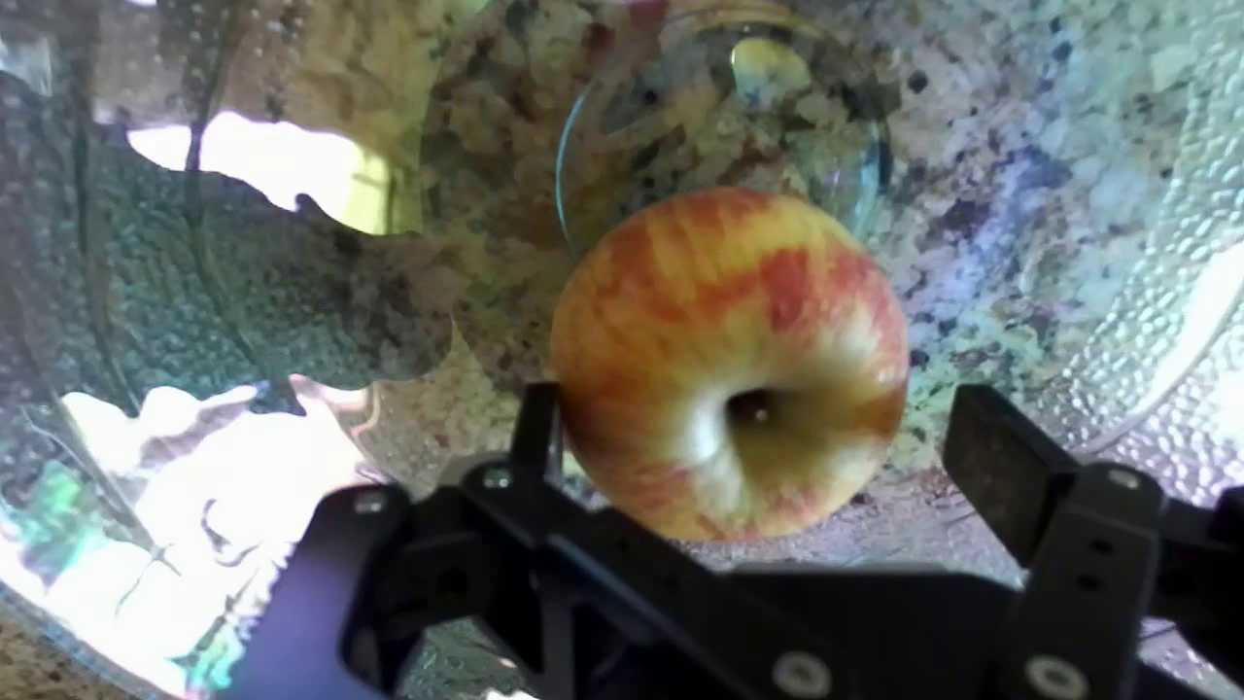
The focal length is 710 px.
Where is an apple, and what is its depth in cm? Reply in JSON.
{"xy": [727, 361], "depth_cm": 13.6}
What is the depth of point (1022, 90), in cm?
18.4
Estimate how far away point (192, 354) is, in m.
0.15
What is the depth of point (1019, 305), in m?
0.22
